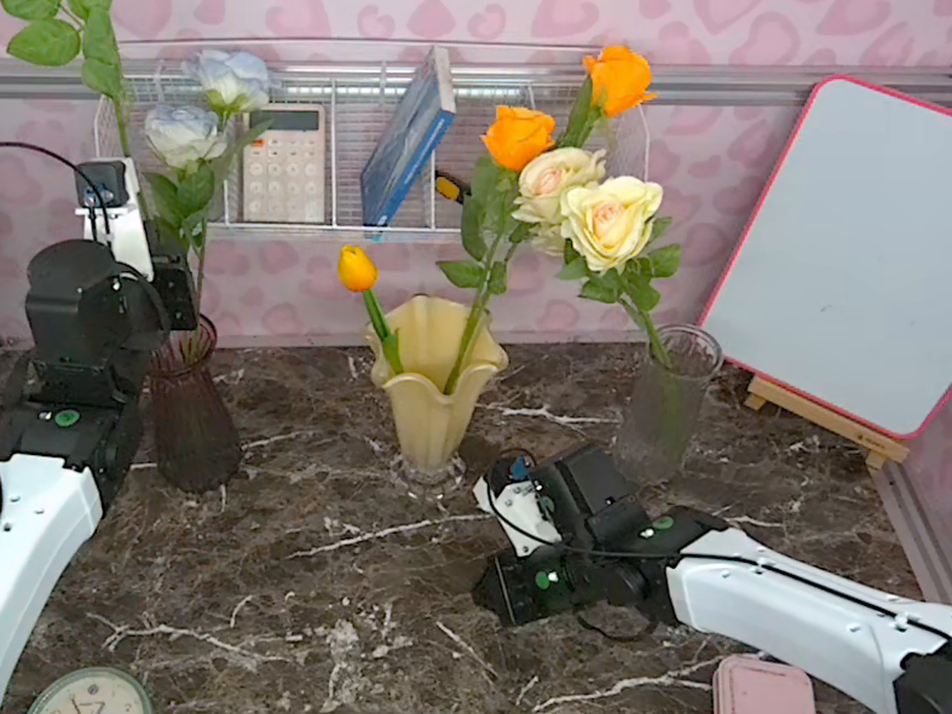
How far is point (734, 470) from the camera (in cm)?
110.1
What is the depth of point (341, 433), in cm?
113.8
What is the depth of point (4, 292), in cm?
120.1
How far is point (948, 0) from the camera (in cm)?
92.6
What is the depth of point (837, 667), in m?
0.529
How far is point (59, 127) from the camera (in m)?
1.032
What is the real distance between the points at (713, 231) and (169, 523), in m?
0.763
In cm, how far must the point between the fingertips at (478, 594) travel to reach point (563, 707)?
14.5
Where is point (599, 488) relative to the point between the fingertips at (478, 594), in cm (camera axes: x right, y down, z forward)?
7.5, -11.9, -17.9
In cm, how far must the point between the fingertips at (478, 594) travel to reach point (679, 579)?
29.9
